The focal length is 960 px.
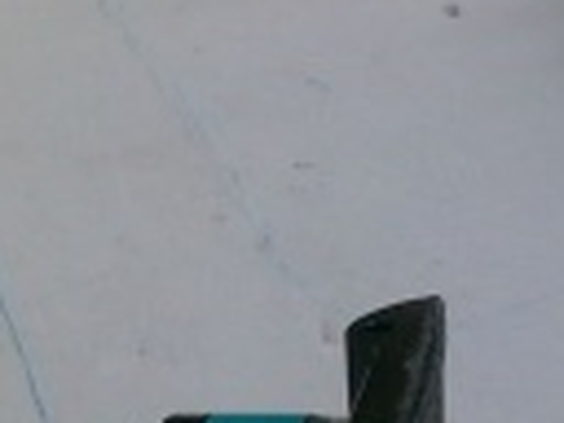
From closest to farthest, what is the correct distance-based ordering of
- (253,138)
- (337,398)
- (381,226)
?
(337,398)
(381,226)
(253,138)

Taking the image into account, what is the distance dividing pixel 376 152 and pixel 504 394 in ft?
0.27

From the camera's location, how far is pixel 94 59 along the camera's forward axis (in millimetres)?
273

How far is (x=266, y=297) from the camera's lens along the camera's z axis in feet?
0.67

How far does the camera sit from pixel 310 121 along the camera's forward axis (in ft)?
0.82

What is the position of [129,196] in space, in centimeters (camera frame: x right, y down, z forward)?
(-3.3, -0.3, 23.0)

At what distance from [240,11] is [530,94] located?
0.09 metres

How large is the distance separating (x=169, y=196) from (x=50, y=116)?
0.04 metres

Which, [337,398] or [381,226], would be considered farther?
[381,226]

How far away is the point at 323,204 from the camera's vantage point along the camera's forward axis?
8.89 inches

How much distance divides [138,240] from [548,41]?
139 mm

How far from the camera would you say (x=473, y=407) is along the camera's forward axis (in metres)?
0.18

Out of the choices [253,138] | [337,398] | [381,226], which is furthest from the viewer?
[253,138]

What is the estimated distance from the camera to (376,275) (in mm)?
207

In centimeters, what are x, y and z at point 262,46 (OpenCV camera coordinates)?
(-0.4, -4.5, 27.9)

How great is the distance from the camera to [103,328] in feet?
0.65

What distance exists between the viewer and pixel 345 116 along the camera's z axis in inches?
9.97

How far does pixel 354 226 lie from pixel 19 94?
0.10 metres

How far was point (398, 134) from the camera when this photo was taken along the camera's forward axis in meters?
0.25

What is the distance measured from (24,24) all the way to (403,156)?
0.372 feet

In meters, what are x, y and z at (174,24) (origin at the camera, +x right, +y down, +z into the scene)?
(-0.028, -0.051, 0.288)
